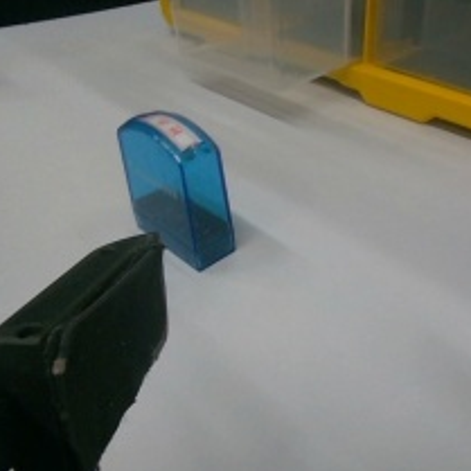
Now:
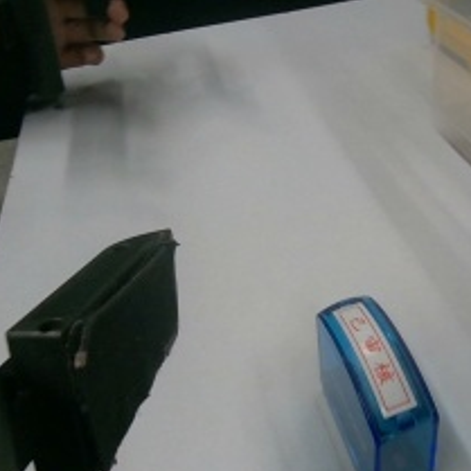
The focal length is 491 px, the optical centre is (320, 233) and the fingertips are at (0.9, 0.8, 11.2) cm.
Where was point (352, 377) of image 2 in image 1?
[154, 140]
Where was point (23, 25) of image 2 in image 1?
out of view
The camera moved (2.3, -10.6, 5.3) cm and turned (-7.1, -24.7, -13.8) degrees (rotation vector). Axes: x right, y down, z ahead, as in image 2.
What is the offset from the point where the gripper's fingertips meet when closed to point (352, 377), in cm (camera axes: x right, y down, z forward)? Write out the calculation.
Same point in image 1: (154, 140)
Lens distortion: small
Corrected for the turn = (154, 140) rotated by (7.1, 24.7, 13.8) degrees = (402, 68)
Parallax in y = 68 - 377 = -309 px
Pixels from centre = 68 - 233 = -165 px
Depth = (focal length * move down - pixels from centre * move ahead) / parallax = (491 * (-10.6) - (-165) * 5.3) / (-309) = (-5204.6 - (-874.5)) / (-309) = -4330.1 / (-309) = 14.0 cm
Right of the camera = (x - centre x) * depth / focal length = (352 - 320) * 14.0 / 491 = 0.9 cm
Down from the camera = (y - centre y) * depth / focal length = (377 - 233) * 14.0 / 491 = 4.1 cm
From the fingertips = (right, down, depth) - fingertips = (0.9, 4.1, 14.0) - (0.9, 0.8, 11.2) = (0.0, 3.3, 2.8) cm
Would the fingertips close on that exact spot? no
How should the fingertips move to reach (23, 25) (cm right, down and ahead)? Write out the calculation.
Same point in image 1: out of view, so can't triangulate
Estimated depth: about 24.6 cm
Right of the camera = (x - centre x) * depth / focal length = (23 - 320) * 24.6 / 491 = -14.9 cm
Down from the camera = (y - centre y) * depth / focal length = (25 - 233) * 24.6 / 491 = -10.4 cm
From the fingertips = (right, down, depth) - fingertips = (-14.9, -10.4, 24.6) - (0.9, 0.8, 11.2) = (-15.8, -11.2, 13.4) cm
Would the fingertips close on that exact spot? no
